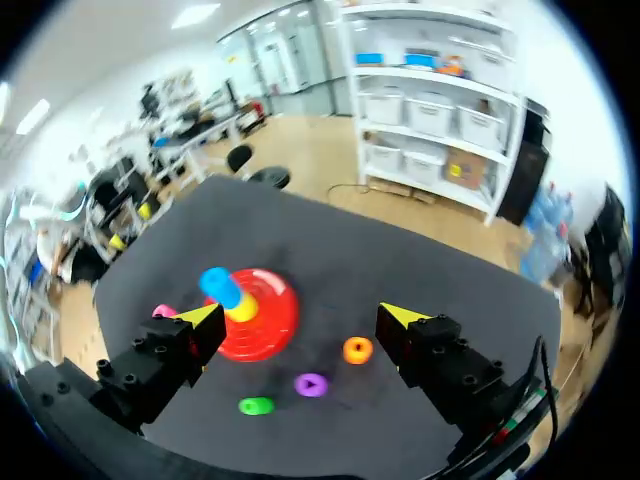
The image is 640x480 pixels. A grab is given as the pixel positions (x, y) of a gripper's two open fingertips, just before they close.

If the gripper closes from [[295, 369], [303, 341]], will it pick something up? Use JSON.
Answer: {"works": false, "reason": "misses"}

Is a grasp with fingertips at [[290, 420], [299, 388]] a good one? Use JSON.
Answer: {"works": false, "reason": "finger_hits_object"}

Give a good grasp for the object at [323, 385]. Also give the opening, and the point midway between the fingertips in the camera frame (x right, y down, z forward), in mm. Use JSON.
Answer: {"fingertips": [[309, 402], [318, 368]], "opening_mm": 51, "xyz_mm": [9, 201, 227]}

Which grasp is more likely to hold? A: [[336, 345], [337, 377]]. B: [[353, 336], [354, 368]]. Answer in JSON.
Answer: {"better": "B", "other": "slips"}

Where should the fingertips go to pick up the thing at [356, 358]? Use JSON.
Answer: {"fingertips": [[338, 350], [377, 353]]}

